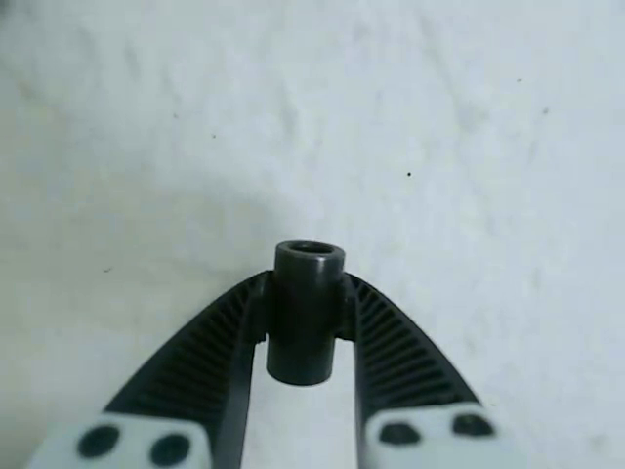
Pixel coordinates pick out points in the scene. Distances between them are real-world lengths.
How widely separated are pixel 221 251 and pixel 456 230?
3.28 inches

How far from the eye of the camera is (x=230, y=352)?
3.88 inches

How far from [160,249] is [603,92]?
0.165 metres

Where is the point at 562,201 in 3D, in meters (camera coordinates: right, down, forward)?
(0.087, -0.012, 0.161)

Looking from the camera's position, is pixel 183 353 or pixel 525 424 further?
pixel 525 424

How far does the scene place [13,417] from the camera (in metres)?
0.149

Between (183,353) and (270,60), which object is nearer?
(183,353)

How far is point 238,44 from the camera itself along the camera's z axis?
144mm

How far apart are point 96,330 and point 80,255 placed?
0.026m

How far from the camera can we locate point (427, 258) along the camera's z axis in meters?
0.158

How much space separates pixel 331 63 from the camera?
0.485 ft

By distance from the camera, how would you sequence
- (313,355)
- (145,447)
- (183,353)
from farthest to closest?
(313,355), (183,353), (145,447)

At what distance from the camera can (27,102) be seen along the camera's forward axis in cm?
13.9

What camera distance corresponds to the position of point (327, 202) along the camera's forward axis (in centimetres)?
15.2

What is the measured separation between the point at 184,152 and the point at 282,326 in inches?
2.66

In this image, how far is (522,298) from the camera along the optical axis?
0.534ft

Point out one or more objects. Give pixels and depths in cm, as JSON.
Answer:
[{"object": "black sleeve", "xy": [308, 313], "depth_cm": 11.9}]

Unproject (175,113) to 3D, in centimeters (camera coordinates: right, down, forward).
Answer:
(-4.8, -4.0, 14.4)
